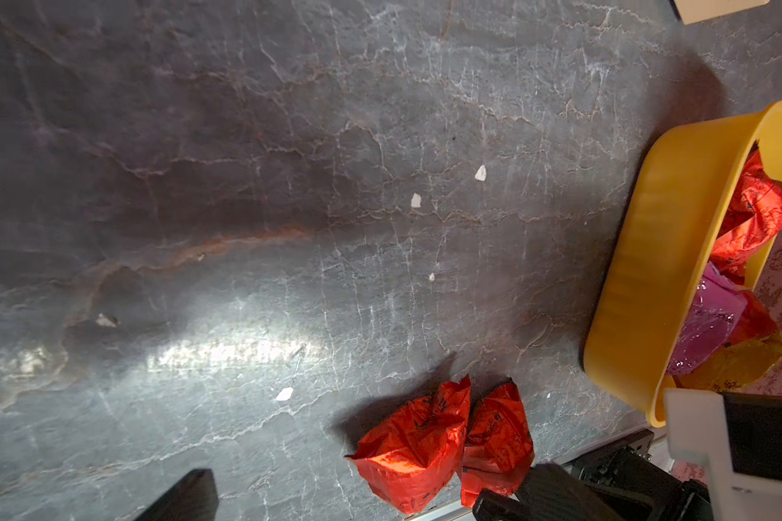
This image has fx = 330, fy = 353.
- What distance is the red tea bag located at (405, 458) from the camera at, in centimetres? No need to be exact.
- 18 centimetres
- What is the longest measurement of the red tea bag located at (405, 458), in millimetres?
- 69 millimetres
